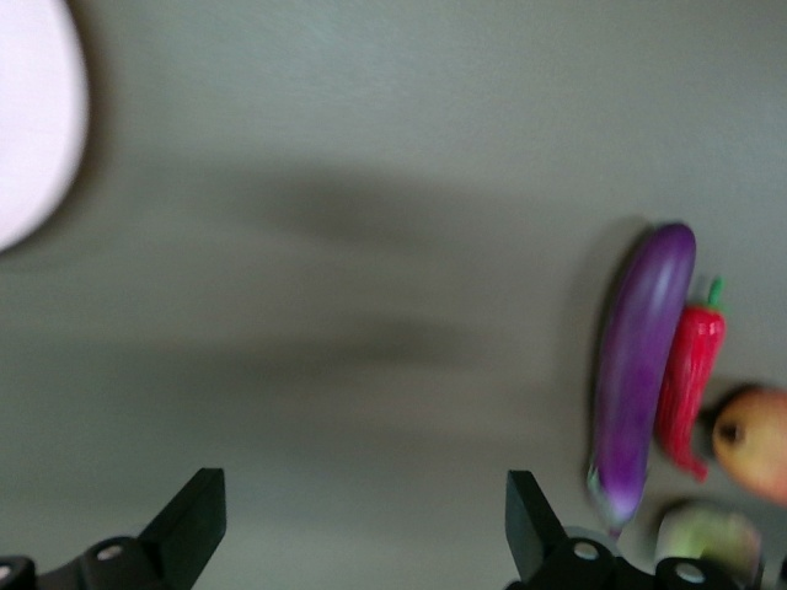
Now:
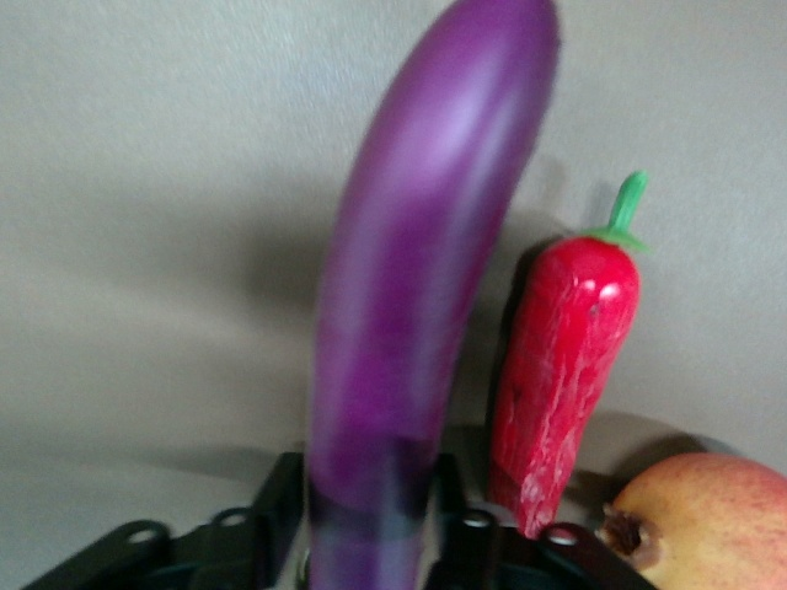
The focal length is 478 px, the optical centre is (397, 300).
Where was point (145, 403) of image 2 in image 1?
[495, 404]
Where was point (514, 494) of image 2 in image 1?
[671, 423]
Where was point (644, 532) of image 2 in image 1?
[735, 434]
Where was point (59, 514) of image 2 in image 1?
[454, 459]
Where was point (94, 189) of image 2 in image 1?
[482, 318]
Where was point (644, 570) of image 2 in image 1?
[738, 451]
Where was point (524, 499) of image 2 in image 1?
[676, 425]
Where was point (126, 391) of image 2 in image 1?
[488, 400]
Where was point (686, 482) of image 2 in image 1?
[754, 408]
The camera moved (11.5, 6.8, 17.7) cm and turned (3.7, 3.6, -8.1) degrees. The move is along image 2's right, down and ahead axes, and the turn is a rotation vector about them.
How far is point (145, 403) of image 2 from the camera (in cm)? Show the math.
Match in image 1: (495, 404)
Lens distortion: small
Corrected for the turn = (495, 404) rotated by (-3.7, -3.6, 8.1) degrees = (448, 446)
Shift in x = 448 - 145 = 303 px
Pixels from centre = 448 - 397 = 51 px
Depth = (focal length * move right - pixels from centre * move ahead) / shift = (478 * 11.5 - 51 * 17.7) / 303 = (5497 - 902.7) / 303 = 4594.3 / 303 = 15.2 cm
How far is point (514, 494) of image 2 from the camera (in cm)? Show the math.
Match in image 1: (671, 423)
Lens distortion: small
Corrected for the turn = (671, 423) rotated by (-3.7, -3.6, 8.1) degrees = (616, 487)
Shift in x = 616 - 514 = 102 px
Pixels from centre = 616 - 397 = 219 px
Depth = (focal length * move right - pixels from centre * move ahead) / shift = (478 * 11.5 - 219 * 17.7) / 102 = (5497 - 3876.3) / 102 = 1620.7 / 102 = 15.9 cm
